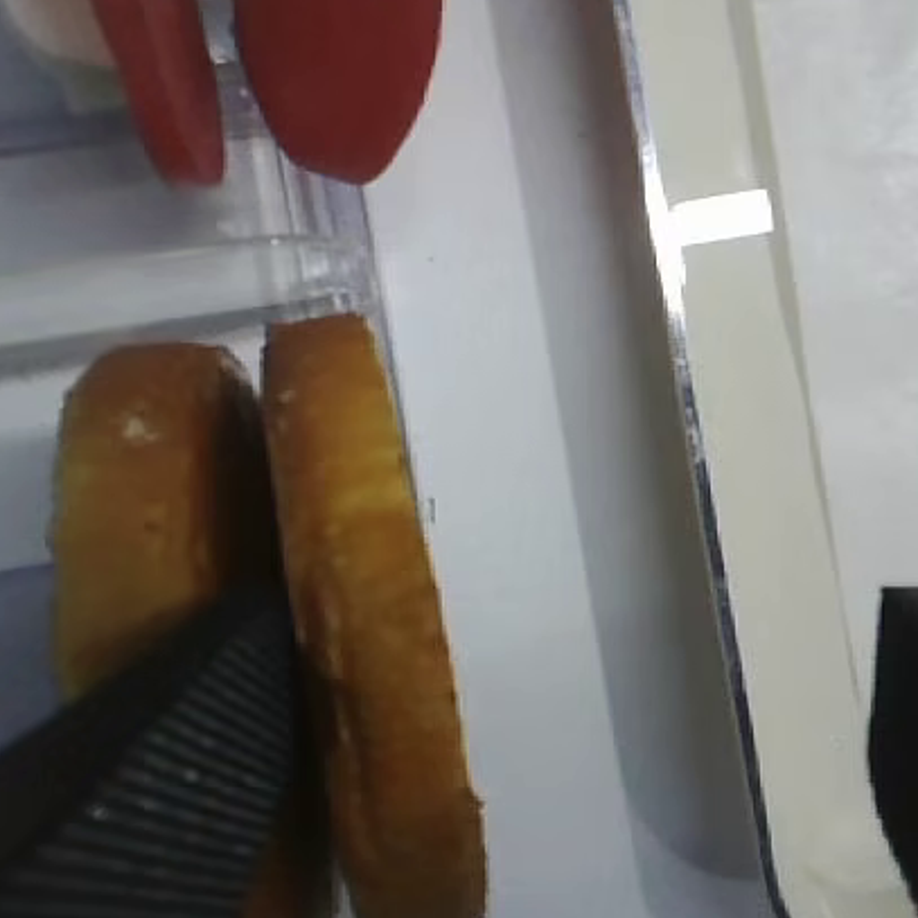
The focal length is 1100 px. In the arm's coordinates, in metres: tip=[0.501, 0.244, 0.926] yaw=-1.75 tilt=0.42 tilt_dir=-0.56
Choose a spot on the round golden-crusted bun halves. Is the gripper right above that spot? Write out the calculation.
Round golden-crusted bun halves: at (362, 643)
Going straight down, the gripper lands at: (493, 553)
Gap right in the image ≈ -0.024 m
Gap up in the image ≈ 0.002 m
Image right, in the arm's axes = (cos(yaw), sin(yaw)) = (cos(-1.75), sin(-1.75)) = (-0.178, -0.984)
Image up, in the arm's axes = (-sin(yaw), cos(yaw)) = (0.984, -0.178)
Move = gap right · image right + gap up · image up = -0.024 · (-0.178, -0.984) + 0.002 · (0.984, -0.178) = (0.006, 0.023) m
Target = tip + move = (0.501, 0.244) + (0.006, 0.023) = (0.507, 0.267) m
Distance to move = √(0.006² + 0.023²) = 0.024 m
Lined up (within 0.02 m)? 0.024 ≥ 0.02, so no
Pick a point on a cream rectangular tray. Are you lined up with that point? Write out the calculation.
Cream rectangular tray: at (725, 395)
Going straight down, the gripper lands at: (493, 553)
Gap right in the image ≈ 0.050 m
Gap up in the image ≈ 0.032 m
Image right, in the arm's axes = (cos(yaw), sin(yaw)) = (cos(-1.75), sin(-1.75)) = (-0.178, -0.984)
Image up, in the arm's axes = (-sin(yaw), cos(yaw)) = (0.984, -0.178)
Move = gap right · image right + gap up · image up = 0.050 · (-0.178, -0.984) + 0.032 · (0.984, -0.178) = (0.023, -0.055) m
Target = tip + move = (0.501, 0.244) + (0.023, -0.055) = (0.524, 0.189) m
Distance to move = √(0.023² + (-0.055)²) = 0.060 m
Lined up (within 0.02 m)? 0.060 ≥ 0.02, so no
